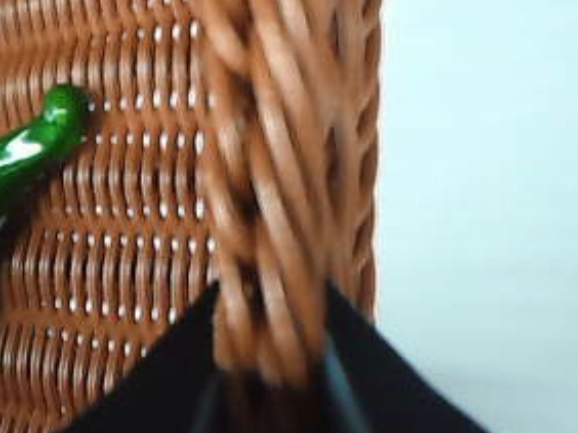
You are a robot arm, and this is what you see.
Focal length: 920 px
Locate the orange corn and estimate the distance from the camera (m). Not in the image.
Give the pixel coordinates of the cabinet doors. Cabinet doors not visible.
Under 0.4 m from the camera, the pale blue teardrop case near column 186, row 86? Pale blue teardrop case not visible.
